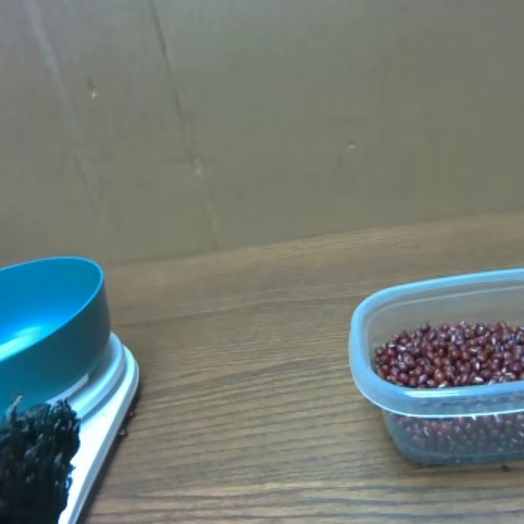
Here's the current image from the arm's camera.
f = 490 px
Prompt: Does the end effector have to travel left to line up with the scale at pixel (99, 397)? (yes/no)
Response: yes

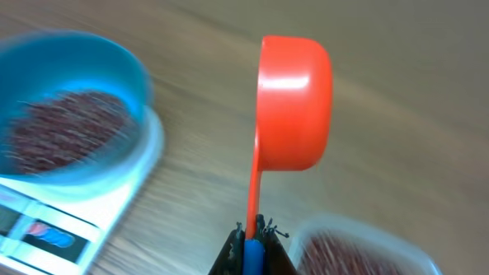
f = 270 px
Prompt: Does the end effector have to travel left to line up with the red-orange scoop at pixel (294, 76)? (yes/no)
Response: no

